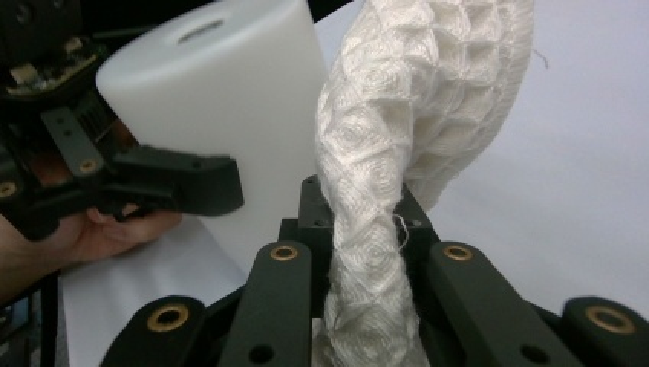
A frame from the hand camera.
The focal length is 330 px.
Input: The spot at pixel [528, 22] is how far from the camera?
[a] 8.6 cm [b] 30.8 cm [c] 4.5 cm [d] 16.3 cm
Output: [a]
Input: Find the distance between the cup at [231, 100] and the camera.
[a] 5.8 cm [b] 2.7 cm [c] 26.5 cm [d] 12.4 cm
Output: [d]
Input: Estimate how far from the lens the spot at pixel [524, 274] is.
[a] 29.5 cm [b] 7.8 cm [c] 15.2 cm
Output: [c]
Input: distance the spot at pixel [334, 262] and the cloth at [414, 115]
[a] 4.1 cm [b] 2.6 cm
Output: [a]
